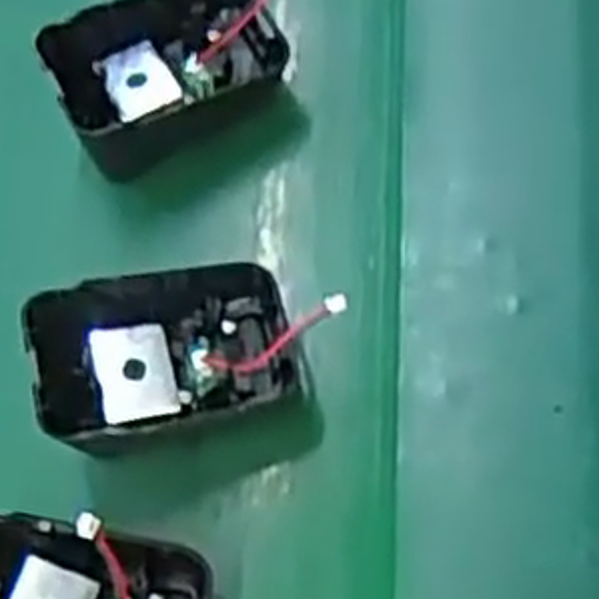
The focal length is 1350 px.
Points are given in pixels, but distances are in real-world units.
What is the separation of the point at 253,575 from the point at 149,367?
62 millimetres

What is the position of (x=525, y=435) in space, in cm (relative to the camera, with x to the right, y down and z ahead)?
(5.9, 3.5, 35.6)

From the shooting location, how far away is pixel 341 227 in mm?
394

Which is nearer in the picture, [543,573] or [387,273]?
[543,573]

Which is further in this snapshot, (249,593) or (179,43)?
(179,43)

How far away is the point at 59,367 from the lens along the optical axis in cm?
35.2

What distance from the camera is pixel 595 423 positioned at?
350mm

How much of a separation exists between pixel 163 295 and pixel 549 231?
0.349 feet

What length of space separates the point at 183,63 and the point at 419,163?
0.082m

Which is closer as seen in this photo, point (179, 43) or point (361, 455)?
point (361, 455)

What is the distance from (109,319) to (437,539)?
0.348 feet

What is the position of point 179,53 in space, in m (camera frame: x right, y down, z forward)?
(-0.037, -0.076, 0.415)

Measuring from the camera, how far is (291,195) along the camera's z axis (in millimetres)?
399

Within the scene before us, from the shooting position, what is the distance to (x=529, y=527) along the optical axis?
0.350 metres

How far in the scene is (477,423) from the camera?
36.2 centimetres

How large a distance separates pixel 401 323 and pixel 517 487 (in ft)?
0.178

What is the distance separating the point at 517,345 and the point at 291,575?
0.280 ft

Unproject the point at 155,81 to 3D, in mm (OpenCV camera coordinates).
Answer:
(-43, -65, 398)

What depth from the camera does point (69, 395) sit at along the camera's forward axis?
0.350m

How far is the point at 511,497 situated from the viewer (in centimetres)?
35.4

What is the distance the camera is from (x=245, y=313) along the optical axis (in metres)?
0.378
